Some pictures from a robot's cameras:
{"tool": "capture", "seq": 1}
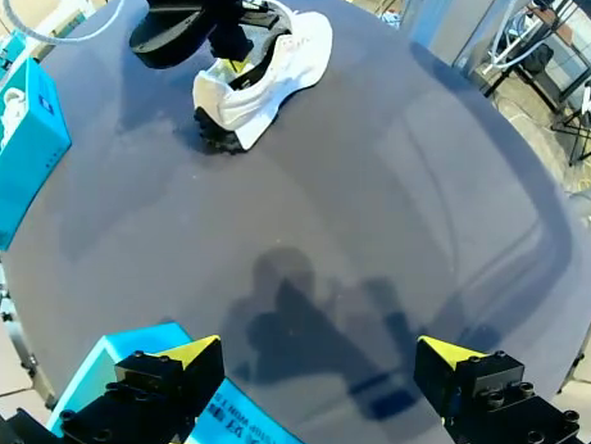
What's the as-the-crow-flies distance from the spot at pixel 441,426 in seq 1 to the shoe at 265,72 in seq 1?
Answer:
About 20.8 in.
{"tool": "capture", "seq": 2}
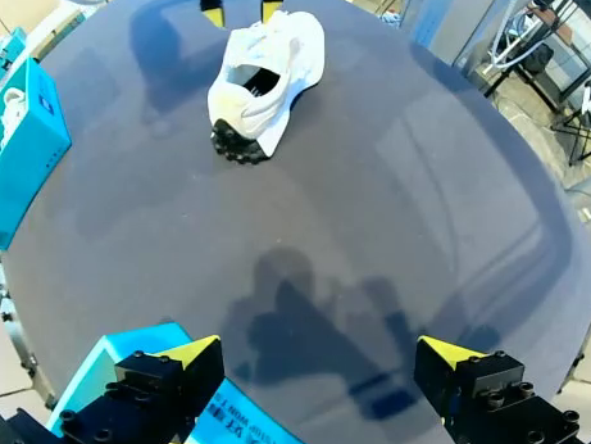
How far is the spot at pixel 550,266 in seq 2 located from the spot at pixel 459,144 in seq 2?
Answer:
Somewhere around 10.9 in.
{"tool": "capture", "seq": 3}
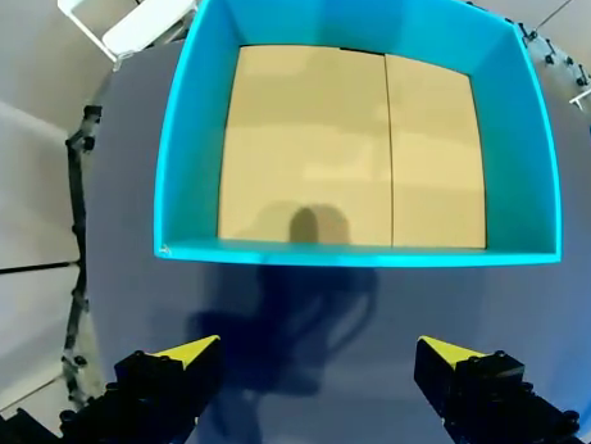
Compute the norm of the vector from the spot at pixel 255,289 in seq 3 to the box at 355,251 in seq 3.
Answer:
They're about 6.5 in apart.
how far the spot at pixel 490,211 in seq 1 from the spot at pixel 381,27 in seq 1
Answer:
approx 16.4 in
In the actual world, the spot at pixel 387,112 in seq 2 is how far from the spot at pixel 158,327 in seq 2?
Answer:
I'd say 16.8 in.
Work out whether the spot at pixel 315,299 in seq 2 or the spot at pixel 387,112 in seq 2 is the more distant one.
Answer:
The spot at pixel 387,112 in seq 2 sits farther back.
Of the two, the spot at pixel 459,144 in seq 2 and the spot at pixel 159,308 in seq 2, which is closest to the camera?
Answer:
Should be the spot at pixel 159,308 in seq 2.
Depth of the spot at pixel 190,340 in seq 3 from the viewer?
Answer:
Depth: 12.6 in.
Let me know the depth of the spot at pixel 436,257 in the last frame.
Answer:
About 7.0 in.
